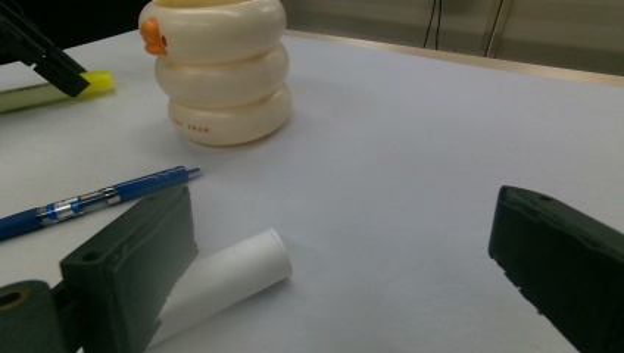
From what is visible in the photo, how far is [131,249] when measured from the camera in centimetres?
6.2

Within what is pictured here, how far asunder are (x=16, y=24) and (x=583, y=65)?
1.604 m

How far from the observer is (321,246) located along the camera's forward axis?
0.172m

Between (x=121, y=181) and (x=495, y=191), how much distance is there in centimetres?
24.8

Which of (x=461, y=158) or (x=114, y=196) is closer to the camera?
(x=114, y=196)

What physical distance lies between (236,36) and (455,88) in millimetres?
226

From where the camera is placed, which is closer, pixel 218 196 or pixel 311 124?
pixel 218 196

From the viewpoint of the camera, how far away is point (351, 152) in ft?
0.787

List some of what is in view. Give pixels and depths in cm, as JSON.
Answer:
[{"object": "white cylinder", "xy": [228, 284], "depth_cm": 13.5}]

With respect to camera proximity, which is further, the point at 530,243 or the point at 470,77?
the point at 470,77

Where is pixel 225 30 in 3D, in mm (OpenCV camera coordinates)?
(-53, -90, 197)

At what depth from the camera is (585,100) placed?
289 mm

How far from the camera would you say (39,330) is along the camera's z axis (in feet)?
0.155

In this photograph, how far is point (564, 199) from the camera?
0.633ft

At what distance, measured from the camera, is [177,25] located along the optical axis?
19.2cm

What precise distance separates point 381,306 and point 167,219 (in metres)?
0.107

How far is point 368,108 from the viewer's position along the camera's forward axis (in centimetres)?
29.4

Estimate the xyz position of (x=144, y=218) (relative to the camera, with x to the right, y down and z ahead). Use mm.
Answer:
(-36, 9, 69)
